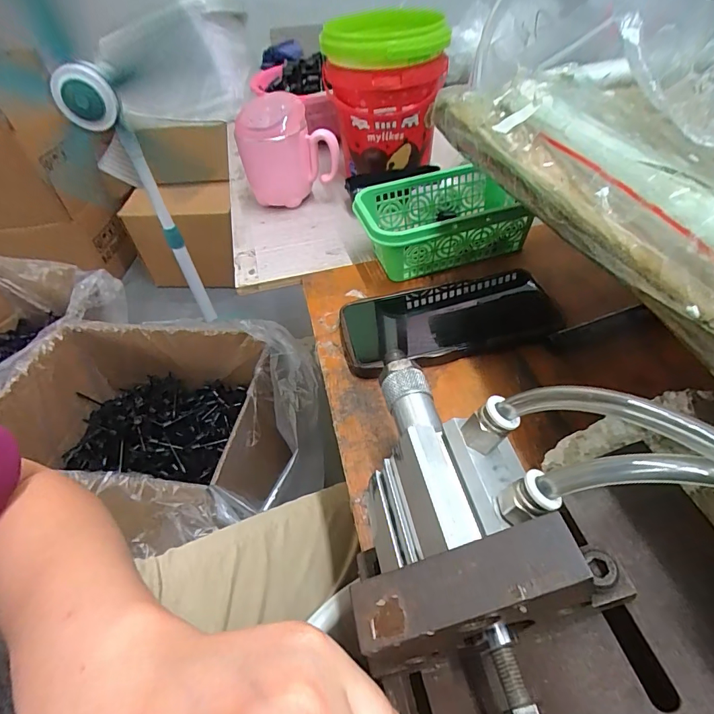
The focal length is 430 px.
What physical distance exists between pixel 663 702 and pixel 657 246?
0.527 ft

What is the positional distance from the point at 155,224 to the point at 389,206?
123.4 cm

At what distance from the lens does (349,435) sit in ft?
0.927

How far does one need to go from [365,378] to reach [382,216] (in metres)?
0.193

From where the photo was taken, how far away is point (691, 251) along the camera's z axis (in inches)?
5.82

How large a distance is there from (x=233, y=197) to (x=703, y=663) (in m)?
0.569

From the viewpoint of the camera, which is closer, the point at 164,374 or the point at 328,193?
the point at 328,193

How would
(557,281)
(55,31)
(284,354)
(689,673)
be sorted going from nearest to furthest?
(689,673), (557,281), (284,354), (55,31)

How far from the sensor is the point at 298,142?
465 millimetres

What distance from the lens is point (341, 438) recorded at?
0.282m

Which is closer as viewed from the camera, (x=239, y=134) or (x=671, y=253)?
(x=671, y=253)

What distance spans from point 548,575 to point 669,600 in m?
0.081

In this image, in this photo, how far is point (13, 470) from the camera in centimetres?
23.0

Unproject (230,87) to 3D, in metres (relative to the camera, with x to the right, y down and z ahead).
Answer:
(-0.394, -0.835, 1.353)

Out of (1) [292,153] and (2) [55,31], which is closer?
(1) [292,153]

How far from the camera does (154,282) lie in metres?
1.703

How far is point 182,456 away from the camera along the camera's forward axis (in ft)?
2.529

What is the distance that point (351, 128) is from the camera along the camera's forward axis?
0.486 m

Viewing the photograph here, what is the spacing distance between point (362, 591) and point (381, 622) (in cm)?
1.1

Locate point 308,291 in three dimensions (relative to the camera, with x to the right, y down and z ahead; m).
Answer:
(-0.046, -0.061, 0.404)

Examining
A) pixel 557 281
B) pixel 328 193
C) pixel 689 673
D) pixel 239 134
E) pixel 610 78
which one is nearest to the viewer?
pixel 689 673

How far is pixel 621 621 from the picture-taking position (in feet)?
0.518

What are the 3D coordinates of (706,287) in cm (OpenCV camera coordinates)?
(11.7, -2.3, 14.1)
